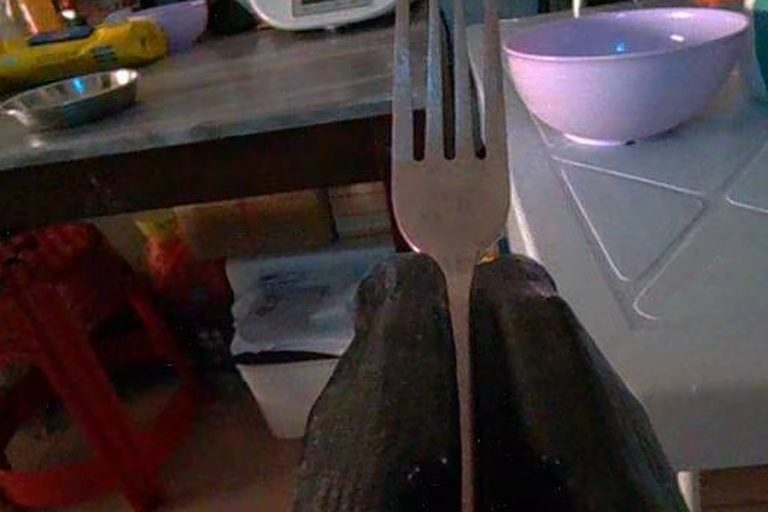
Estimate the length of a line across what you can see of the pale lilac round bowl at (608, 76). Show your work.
Actual span ≈ 11.9 cm
Opposite edges: (513, 82), (732, 69)
Span in the image = sqrt((732 - 513)^2 + (82 - 69)^2) = 219 px
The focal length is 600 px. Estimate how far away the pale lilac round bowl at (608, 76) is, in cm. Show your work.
Distance = focal length * actual span / span in the image = 600 * 11.9 / 219 = 32.6 cm
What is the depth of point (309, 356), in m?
1.027
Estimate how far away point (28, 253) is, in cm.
98.8
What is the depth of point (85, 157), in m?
0.605
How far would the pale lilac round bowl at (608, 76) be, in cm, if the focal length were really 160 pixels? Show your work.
Distance = focal length * actual span / span in the image = 160 * 11.9 / 219 = 8.7 cm
